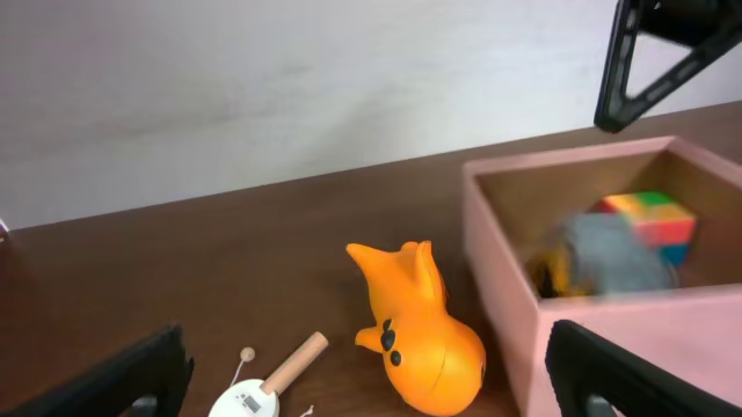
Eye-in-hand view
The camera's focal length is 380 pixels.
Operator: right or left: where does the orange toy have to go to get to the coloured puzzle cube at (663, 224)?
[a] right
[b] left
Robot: [a] right
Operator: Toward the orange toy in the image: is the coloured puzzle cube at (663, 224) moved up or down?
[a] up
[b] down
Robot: [b] down
